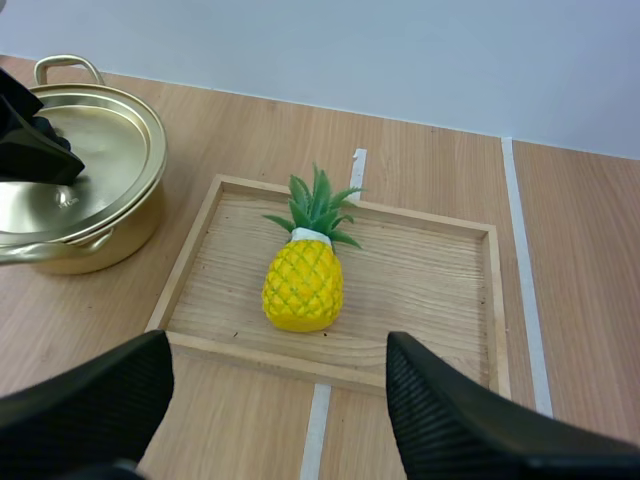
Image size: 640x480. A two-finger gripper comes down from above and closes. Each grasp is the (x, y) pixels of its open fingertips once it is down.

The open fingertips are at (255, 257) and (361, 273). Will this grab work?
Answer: Yes

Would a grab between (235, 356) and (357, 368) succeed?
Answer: No

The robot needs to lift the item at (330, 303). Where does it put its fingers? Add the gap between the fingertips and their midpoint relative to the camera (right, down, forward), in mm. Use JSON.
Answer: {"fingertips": [[261, 263], [371, 259]], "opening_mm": 85, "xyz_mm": [-4, 14, 300]}

